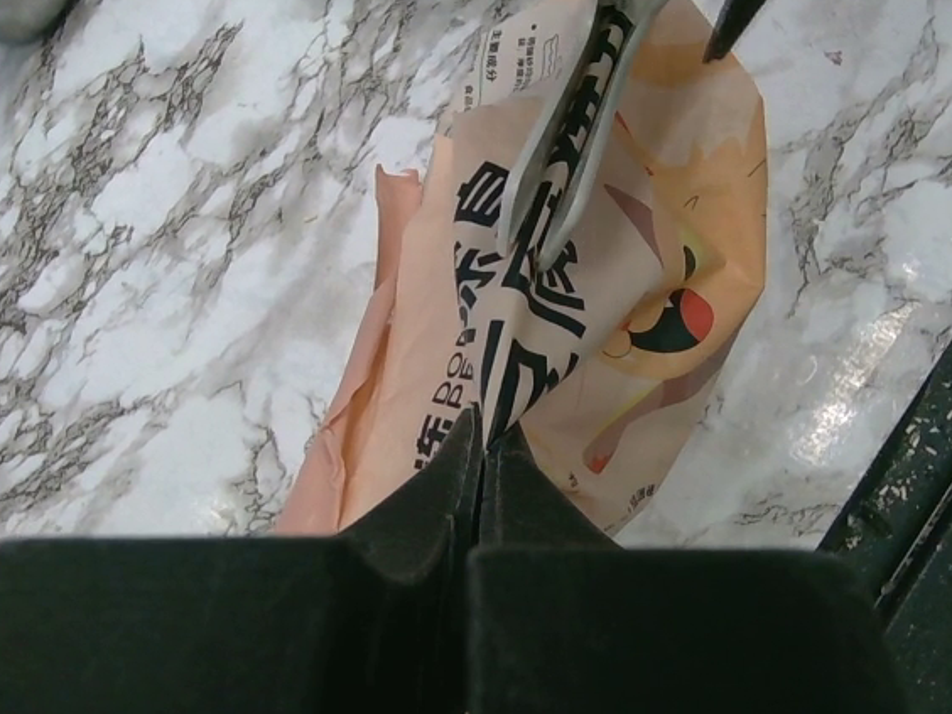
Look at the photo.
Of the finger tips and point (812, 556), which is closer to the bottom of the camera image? Point (812, 556).
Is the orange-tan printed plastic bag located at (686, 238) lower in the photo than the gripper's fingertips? No.
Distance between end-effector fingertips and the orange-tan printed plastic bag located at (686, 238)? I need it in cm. Approx. 8.3cm.
